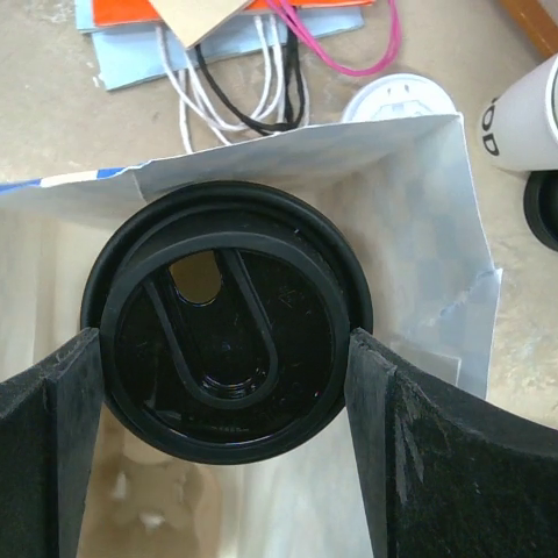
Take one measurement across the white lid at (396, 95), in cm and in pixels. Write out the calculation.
True size: about 6.8 cm
Endpoints: (352, 100), (445, 91)
Size in the image = sqrt((445 - 352)^2 + (100 - 91)^2) = 93 px
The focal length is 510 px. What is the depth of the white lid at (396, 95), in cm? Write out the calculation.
Distance = focal length * true size / size in the image = 510 * 6.8 / 93 = 37.3 cm
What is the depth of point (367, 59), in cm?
39.6
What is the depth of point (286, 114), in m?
0.393
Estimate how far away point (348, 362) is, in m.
0.142
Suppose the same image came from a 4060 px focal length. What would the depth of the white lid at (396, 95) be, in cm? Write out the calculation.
Distance = focal length * true size / size in the image = 4060 * 6.8 / 93 = 296.9 cm
